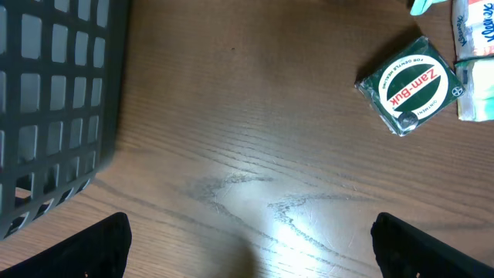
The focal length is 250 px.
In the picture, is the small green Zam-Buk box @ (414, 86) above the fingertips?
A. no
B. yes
B
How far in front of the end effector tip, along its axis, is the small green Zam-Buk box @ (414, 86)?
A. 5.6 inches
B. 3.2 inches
A
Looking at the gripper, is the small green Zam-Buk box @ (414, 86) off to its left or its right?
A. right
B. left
A
